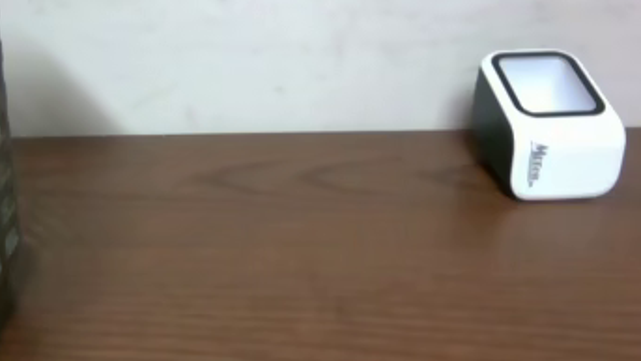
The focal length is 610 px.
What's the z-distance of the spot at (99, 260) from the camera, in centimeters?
41.4 centimeters
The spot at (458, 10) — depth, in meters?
0.589 meters
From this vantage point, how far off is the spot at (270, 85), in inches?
23.6 inches
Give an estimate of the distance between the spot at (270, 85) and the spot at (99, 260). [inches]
10.3 inches
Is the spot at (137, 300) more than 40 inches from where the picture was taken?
no
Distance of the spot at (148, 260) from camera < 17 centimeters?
no
